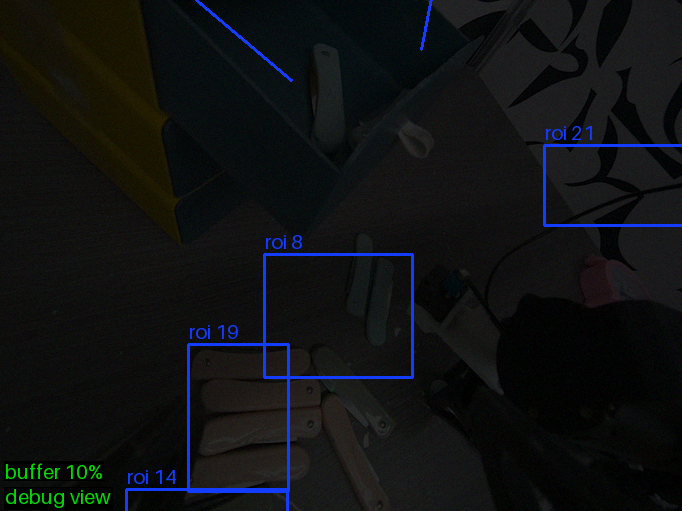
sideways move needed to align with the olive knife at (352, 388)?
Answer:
Around 1.8 cm to the right.
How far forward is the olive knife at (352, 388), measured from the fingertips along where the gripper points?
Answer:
Approx. 12.2 cm.
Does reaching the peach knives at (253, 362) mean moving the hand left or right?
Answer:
I'm going with left.
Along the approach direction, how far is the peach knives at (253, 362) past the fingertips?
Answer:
Roughly 11.8 cm ahead of the tips.
